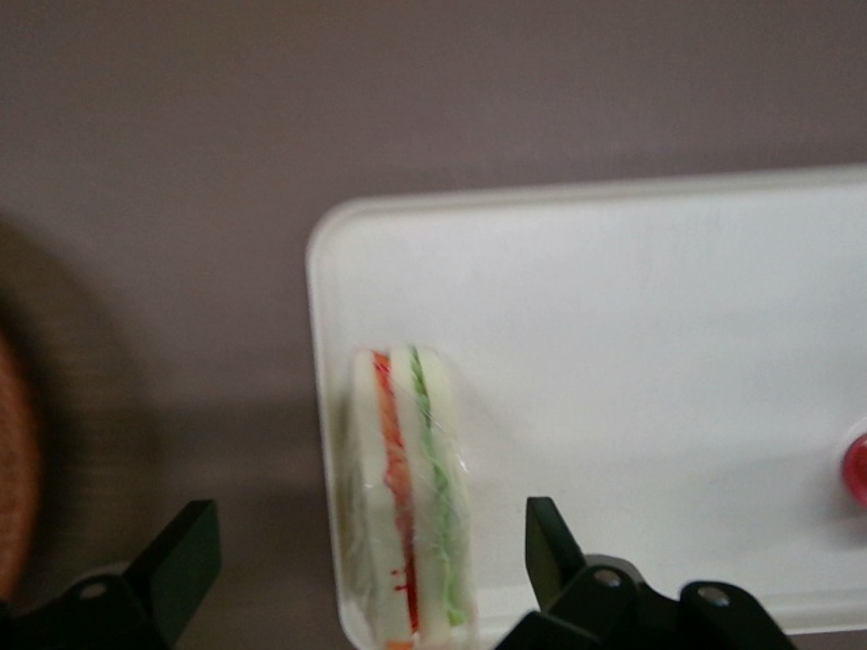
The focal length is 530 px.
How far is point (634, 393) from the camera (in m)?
0.303
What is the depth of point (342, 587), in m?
0.309
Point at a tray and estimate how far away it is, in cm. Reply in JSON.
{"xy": [652, 341], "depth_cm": 30.1}
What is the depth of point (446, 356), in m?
0.300
